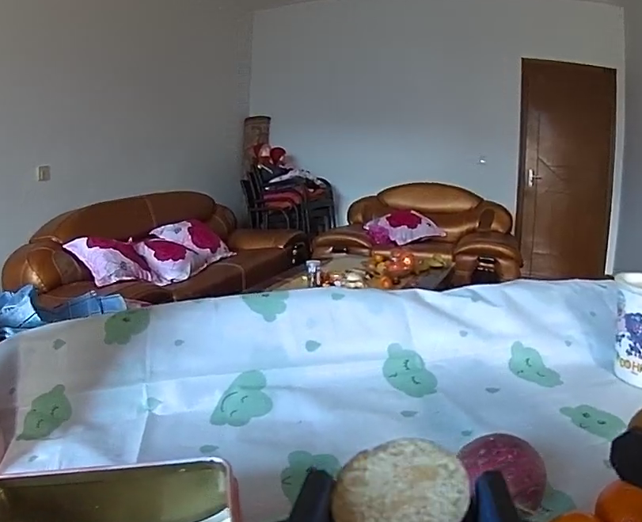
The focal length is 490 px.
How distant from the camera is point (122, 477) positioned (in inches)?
8.43

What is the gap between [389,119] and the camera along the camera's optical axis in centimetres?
433.6

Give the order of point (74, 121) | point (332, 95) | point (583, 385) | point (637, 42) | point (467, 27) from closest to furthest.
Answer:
point (583, 385) → point (74, 121) → point (637, 42) → point (467, 27) → point (332, 95)

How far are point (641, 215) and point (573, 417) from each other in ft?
11.94

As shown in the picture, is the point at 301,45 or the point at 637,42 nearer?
the point at 637,42

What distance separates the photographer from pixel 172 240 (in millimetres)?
2937

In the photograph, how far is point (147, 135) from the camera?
3.43 metres

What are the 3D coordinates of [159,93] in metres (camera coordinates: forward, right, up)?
(3.519, -1.287, 1.345)

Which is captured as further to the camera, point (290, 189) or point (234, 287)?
point (290, 189)

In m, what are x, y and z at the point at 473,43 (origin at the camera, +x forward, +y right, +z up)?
(3.987, 1.282, 2.062)

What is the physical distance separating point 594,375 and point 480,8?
446.8cm

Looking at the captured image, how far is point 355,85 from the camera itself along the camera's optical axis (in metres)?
4.40

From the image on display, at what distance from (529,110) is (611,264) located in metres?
1.59

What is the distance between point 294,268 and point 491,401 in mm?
3102

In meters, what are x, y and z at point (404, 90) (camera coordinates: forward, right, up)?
(4.251, 0.709, 1.596)

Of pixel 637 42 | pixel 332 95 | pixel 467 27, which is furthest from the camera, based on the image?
pixel 332 95

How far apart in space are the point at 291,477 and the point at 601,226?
4388 mm

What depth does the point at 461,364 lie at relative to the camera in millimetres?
423

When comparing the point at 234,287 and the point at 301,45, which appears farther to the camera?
the point at 301,45

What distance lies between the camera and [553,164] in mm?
3923

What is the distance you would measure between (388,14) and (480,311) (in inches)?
176.68

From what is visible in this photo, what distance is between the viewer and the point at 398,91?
427.5 cm

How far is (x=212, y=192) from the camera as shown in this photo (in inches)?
166.81
